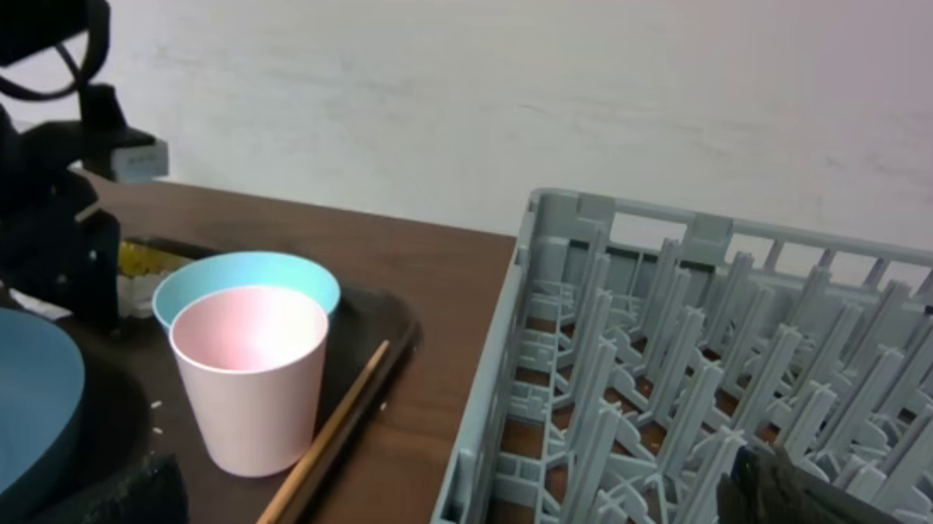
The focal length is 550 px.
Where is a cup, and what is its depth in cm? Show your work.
Pixel: (248, 331)
Edges: (249, 287), (249, 475)
Apparent size = 475 − 287 = 188 px
True size ≈ 9.9 cm
Depth = focal length × true size ÷ apparent size = 550 × 9.9 ÷ 188 = 29.0 cm
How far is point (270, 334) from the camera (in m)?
0.305
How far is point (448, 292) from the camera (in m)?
0.492
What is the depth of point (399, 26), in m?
0.540
